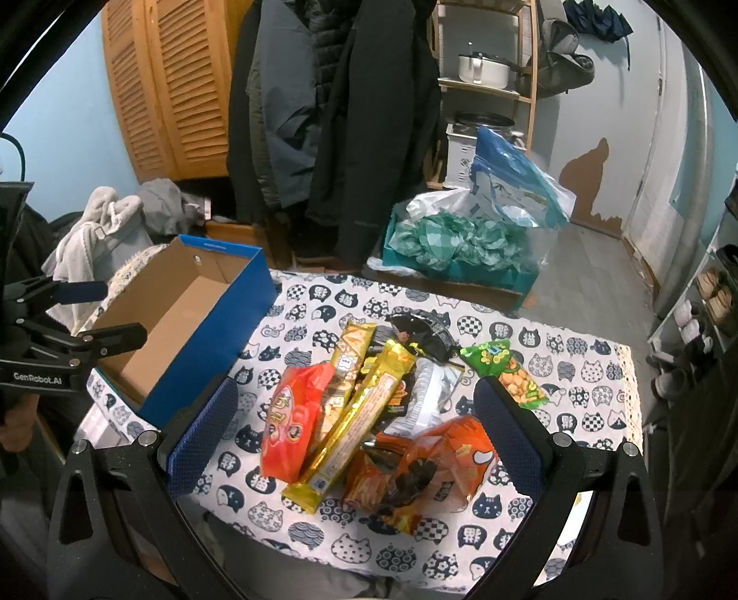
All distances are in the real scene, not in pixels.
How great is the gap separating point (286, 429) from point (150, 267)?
0.400m

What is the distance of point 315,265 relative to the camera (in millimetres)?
972

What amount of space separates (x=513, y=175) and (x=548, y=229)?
112mm

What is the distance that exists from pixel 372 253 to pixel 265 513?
0.520 metres

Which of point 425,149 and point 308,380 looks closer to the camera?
point 308,380

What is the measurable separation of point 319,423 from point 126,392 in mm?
362

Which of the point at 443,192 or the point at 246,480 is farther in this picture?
the point at 443,192

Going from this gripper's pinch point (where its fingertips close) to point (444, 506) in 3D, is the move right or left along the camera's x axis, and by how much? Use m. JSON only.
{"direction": "right", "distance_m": 0.073}

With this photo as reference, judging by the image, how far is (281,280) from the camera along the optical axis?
1.684ft

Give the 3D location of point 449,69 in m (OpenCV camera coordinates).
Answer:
(0.312, -0.780, 0.696)

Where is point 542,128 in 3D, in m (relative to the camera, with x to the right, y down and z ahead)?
(0.694, -0.638, 0.757)

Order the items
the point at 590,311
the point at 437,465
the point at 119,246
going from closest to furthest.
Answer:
1. the point at 437,465
2. the point at 119,246
3. the point at 590,311

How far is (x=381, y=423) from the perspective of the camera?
31.1cm

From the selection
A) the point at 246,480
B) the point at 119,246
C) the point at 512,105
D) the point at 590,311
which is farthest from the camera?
the point at 590,311

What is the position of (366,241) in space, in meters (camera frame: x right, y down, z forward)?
(0.020, -0.118, 0.577)

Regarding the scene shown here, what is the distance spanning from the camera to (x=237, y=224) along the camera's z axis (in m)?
0.985

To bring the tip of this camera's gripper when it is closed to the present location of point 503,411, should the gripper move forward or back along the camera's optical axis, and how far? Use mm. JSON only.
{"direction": "back", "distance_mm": 48}

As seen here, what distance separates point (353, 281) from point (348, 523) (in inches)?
14.55

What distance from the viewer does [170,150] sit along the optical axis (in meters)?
0.783

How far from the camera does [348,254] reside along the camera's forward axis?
0.603 metres

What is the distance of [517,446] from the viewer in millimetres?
69

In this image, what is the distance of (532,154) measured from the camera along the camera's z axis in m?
0.822

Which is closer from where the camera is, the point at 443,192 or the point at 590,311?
the point at 443,192

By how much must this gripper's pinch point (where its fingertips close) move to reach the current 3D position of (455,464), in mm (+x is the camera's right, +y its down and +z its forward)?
(79, 98, 65)

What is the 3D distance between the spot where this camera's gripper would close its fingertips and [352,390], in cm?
23.0

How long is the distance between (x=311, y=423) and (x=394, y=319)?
0.172 m

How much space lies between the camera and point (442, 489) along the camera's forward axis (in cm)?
17.9
